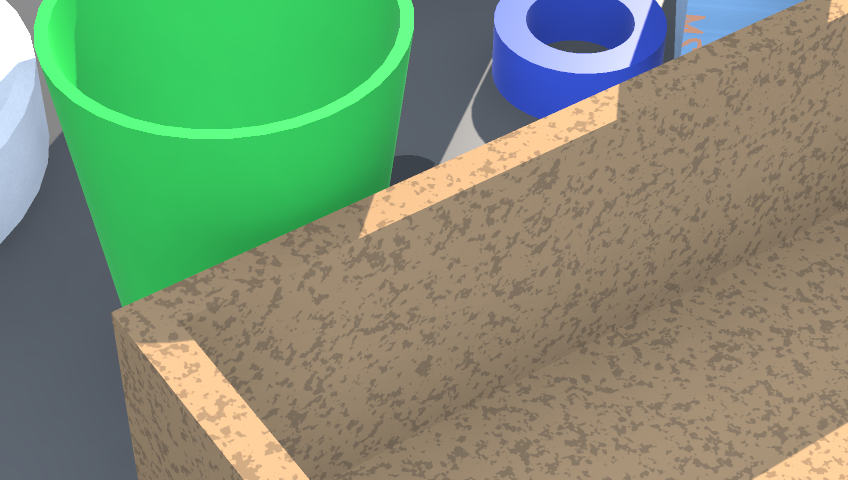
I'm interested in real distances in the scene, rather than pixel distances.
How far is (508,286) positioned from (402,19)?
69 mm

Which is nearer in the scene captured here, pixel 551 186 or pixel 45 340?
pixel 551 186

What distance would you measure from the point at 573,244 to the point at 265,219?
0.082 metres

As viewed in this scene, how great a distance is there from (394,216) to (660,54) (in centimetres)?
16.7

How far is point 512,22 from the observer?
1.697 ft

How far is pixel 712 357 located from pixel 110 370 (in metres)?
0.150

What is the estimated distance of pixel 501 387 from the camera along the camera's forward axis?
1.418 feet

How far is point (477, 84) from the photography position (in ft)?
1.727

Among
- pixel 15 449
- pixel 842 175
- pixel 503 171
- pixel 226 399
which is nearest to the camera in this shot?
pixel 226 399

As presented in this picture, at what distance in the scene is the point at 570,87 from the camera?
0.503 metres

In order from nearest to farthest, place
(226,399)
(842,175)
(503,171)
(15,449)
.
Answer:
1. (226,399)
2. (503,171)
3. (15,449)
4. (842,175)

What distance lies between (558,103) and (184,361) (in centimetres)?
19.8

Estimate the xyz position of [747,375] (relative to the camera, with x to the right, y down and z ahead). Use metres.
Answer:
(0.080, 0.034, 0.437)

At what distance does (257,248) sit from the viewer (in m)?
0.364

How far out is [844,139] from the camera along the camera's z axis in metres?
0.460

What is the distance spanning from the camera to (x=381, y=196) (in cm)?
37.6

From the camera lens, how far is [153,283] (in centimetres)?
39.2

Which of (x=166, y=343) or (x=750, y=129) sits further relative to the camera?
(x=750, y=129)

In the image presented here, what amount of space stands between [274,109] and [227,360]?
0.301 feet

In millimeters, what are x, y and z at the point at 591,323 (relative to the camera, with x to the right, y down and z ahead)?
(42, 21, 440)

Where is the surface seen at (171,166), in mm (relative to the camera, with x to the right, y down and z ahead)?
(-51, -15, 358)

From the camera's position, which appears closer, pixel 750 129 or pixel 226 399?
pixel 226 399

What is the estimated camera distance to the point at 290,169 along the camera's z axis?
362mm
